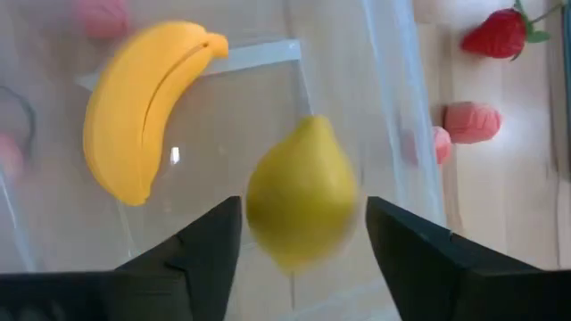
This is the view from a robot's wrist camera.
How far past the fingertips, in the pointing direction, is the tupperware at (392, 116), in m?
0.099 metres
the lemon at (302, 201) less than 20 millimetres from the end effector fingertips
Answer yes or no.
Yes
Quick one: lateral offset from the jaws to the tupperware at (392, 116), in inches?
2.4 inches right
